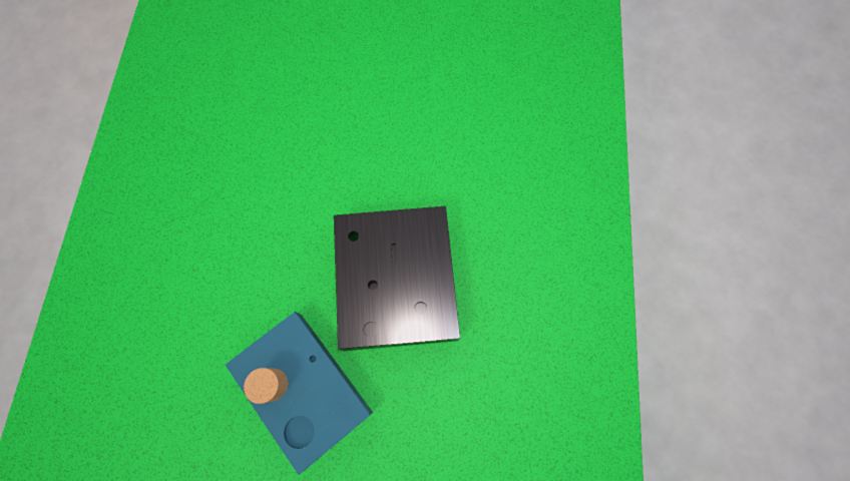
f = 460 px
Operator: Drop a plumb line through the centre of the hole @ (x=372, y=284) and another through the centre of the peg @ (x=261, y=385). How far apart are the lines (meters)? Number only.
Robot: 0.119
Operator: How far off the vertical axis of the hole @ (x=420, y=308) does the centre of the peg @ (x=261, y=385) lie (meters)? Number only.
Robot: 0.142
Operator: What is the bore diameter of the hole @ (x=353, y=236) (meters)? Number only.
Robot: 0.010
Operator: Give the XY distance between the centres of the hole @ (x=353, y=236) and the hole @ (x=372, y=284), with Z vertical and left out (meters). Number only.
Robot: 0.049
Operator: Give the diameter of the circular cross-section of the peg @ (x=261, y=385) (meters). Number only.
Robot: 0.027
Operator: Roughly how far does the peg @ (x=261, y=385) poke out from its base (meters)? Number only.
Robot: 0.028
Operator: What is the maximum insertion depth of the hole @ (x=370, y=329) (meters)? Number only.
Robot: 0.004
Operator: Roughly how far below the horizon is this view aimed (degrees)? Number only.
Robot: 74
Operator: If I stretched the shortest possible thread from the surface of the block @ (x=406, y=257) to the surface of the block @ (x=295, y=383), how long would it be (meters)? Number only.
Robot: 0.011
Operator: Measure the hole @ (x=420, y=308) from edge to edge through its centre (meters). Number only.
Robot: 0.011
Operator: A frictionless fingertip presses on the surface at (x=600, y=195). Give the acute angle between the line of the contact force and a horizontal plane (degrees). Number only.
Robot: 90
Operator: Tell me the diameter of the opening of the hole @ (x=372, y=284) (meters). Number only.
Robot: 0.009
